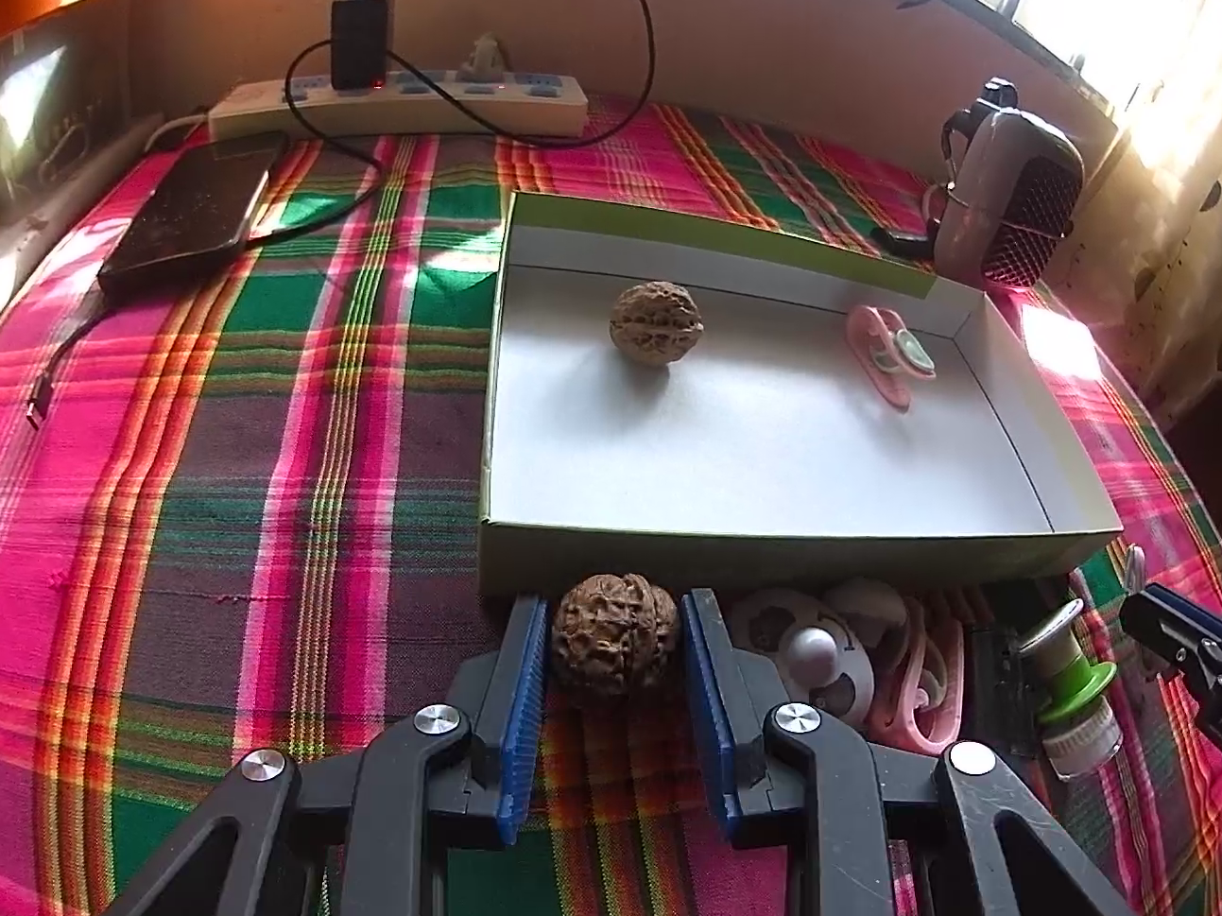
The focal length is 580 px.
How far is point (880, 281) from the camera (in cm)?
24.5
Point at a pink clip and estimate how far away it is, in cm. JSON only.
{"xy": [877, 335], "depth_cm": 23.1}
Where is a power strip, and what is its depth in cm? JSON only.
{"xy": [536, 104], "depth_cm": 31.8}
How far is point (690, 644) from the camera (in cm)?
10.5
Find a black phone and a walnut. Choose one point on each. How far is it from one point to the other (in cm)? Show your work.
Black phone: pixel (189, 233), depth: about 19.5 cm
Walnut: pixel (657, 321), depth: about 19.0 cm
Gap in the image plane: about 21.1 cm
Depth gap = 19.5 - 19.0 = 0.5 cm
Straight-line distance = sqrt(gap in the image plane^2 + depth gap^2) = sqrt(21.1^2 + 0.5^2) = 21.1 cm
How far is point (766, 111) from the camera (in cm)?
45.6
